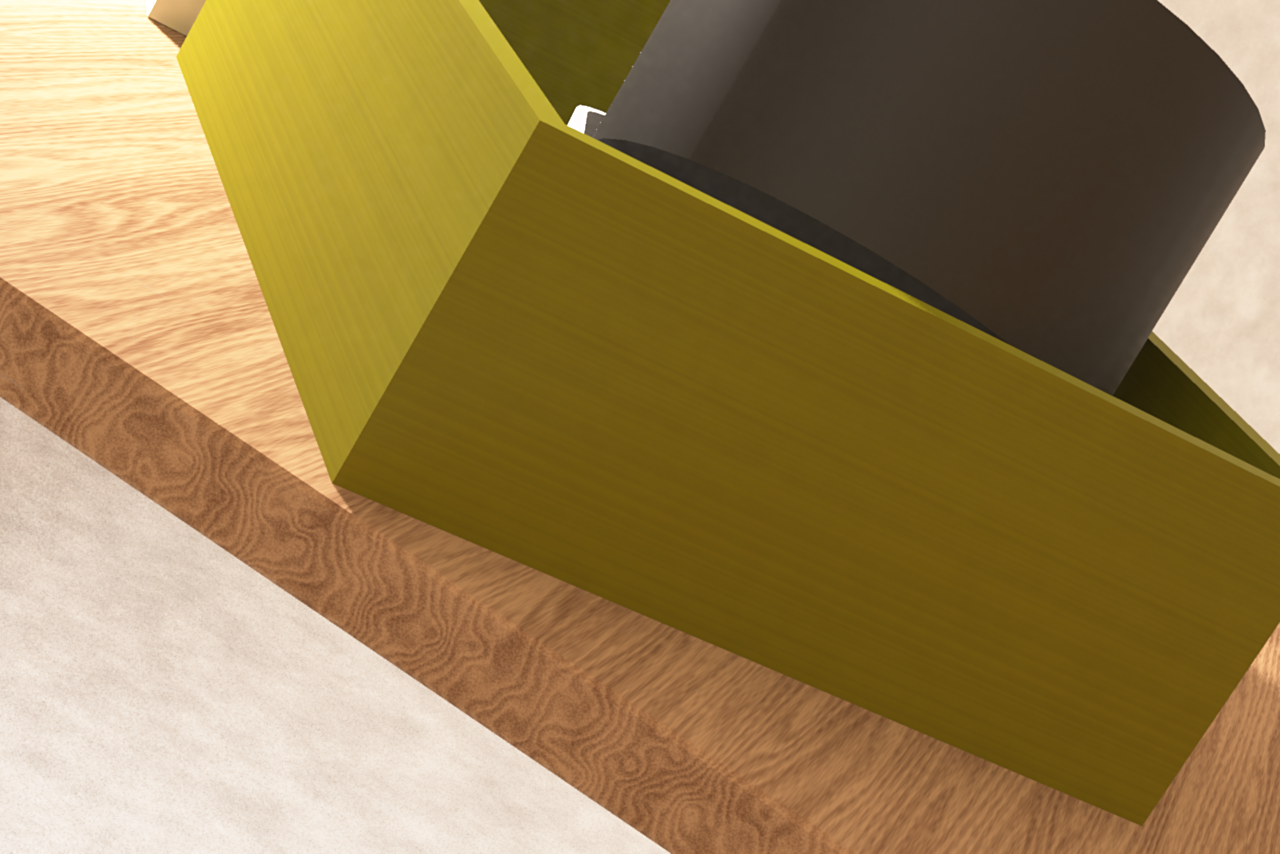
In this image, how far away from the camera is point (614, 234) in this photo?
841 millimetres

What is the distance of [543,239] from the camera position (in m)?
0.837

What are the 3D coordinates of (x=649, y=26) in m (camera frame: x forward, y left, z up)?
(1.236, -0.004, 0.164)

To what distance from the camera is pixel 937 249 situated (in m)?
0.919

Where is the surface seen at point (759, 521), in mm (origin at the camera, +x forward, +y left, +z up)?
(891, -35, -28)

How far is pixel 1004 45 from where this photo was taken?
3.031 ft

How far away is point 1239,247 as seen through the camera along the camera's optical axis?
12.691 feet

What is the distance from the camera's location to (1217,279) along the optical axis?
3.881 m

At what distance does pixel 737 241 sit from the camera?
2.794ft

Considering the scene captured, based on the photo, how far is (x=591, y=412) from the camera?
2.830 feet

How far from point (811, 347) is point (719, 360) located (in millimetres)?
28

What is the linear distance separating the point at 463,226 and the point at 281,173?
0.189m

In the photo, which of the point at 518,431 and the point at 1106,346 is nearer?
the point at 518,431

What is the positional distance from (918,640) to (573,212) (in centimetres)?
18.4

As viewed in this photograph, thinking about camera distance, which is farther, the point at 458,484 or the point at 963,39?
the point at 963,39

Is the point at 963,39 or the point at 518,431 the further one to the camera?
the point at 963,39

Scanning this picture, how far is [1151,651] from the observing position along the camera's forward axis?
946mm

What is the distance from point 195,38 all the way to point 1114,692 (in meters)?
0.467

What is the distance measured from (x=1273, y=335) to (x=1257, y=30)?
40.5 cm

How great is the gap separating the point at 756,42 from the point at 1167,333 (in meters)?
3.042

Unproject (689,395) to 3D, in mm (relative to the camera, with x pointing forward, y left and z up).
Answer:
(868, -14, 9)
